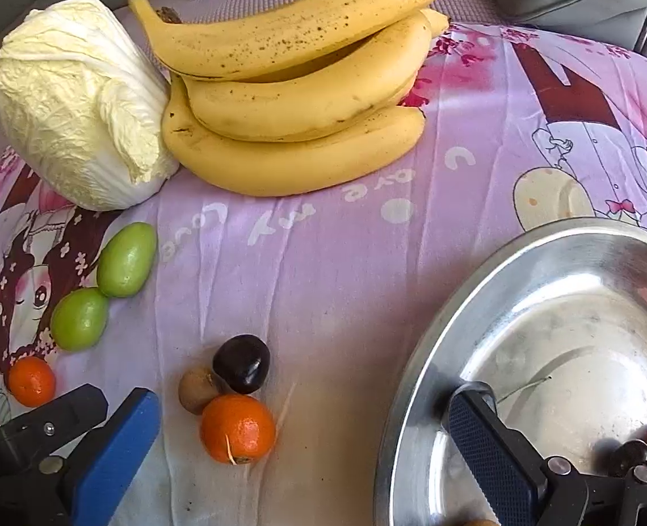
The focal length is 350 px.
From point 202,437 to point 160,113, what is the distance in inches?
7.85

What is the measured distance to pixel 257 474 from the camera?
15.7 cm

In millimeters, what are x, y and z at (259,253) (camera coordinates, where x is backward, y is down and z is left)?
(-209, -6, 39)

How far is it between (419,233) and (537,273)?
69 millimetres

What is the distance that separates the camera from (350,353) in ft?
0.569

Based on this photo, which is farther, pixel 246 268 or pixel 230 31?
pixel 246 268

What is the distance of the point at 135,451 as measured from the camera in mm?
81

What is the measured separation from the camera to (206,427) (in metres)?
0.147

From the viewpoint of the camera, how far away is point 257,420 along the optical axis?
0.150 meters

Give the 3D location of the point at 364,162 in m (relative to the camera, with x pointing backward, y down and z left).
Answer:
(-0.211, -0.063, -0.026)

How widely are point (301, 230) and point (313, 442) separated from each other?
121 millimetres

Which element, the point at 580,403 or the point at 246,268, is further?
the point at 246,268

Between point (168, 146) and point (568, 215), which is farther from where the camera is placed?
point (168, 146)

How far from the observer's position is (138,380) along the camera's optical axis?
19.0 cm

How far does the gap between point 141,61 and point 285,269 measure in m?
0.160

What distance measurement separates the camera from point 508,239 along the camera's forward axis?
175 mm

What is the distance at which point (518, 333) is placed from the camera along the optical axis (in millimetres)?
160

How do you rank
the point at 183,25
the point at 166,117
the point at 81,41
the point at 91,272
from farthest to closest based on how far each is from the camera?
the point at 91,272 → the point at 166,117 → the point at 183,25 → the point at 81,41

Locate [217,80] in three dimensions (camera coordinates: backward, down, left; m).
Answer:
(-0.181, -0.110, 0.061)

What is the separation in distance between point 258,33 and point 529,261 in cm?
18.1

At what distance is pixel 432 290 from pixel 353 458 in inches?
3.72

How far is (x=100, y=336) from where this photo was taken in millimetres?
211

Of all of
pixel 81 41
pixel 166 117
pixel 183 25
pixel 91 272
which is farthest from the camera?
pixel 91 272
